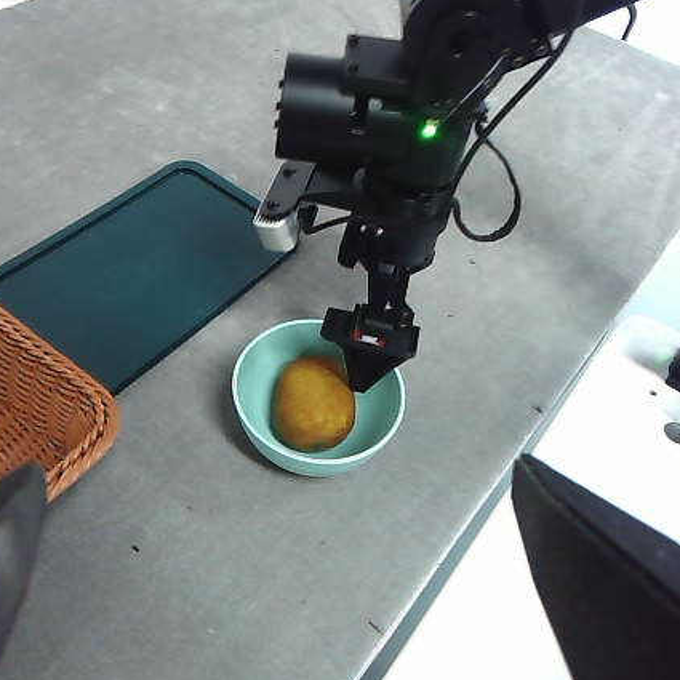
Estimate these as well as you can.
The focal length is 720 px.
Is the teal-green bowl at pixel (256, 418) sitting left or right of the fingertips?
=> Looks like left.
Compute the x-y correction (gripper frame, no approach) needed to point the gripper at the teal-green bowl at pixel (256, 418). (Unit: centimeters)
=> The in-plane displacement from the gripper axis to the teal-green bowl at pixel (256, 418) amounts to 2.0 centimeters to the left and 19.1 centimeters down.
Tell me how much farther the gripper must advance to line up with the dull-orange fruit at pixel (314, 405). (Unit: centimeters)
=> Approximately 34.4 centimeters.
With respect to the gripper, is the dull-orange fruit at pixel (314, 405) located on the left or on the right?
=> Confirmed: right.
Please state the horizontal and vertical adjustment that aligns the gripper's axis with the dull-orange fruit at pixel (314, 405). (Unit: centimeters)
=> Shift 2.1 centimeters to the right and 17.1 centimeters down.
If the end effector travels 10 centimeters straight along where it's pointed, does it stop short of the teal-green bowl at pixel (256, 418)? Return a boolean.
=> true
